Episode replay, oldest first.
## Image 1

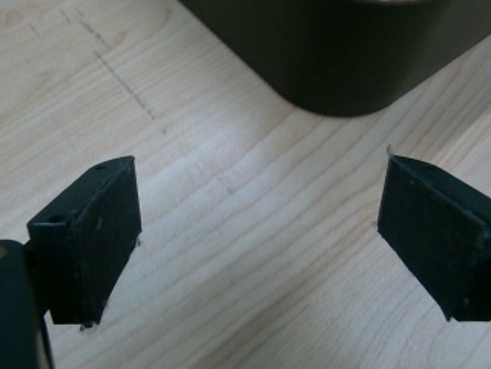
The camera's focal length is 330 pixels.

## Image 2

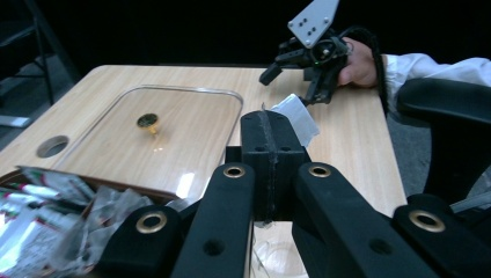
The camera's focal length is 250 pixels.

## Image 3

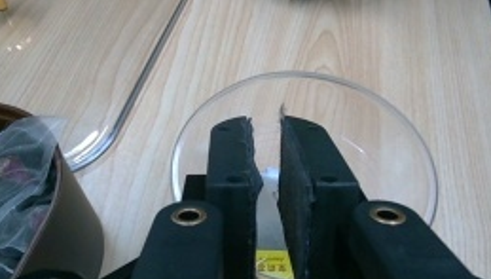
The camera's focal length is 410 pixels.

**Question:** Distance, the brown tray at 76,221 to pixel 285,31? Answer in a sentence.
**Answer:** That's roughly 20.1 centimetres.

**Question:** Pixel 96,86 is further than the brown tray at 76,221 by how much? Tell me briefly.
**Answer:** Roughly 10.2 centimetres.

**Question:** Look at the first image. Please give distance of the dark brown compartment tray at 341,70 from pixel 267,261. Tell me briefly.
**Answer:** 8.7 centimetres or so.

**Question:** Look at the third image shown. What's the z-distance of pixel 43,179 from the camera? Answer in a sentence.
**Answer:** I'd say 14.9 centimetres.

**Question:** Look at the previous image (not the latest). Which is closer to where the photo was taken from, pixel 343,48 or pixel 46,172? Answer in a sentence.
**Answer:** Pixel 46,172 is nearer.

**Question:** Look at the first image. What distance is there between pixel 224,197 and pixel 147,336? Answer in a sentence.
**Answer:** I'd say 6.4 centimetres.

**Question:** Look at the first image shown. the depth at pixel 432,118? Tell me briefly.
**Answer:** 17.1 centimetres or so.

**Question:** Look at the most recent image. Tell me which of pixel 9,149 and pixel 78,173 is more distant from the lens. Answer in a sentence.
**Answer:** My answer is pixel 78,173.

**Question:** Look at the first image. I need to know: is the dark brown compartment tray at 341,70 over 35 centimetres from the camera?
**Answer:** no

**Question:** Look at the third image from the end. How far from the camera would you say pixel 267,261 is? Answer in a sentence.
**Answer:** The camera is 13.8 centimetres from pixel 267,261.

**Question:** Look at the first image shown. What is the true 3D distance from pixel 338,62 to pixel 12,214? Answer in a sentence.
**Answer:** It comes to 15.7 centimetres.

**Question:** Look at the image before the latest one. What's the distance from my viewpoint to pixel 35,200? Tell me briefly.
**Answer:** About 25.1 centimetres.

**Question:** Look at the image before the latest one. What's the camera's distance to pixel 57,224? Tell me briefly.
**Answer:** Around 24.9 centimetres.

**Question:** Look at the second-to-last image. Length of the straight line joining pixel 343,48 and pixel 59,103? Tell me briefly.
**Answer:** Straight line: 52.8 centimetres.

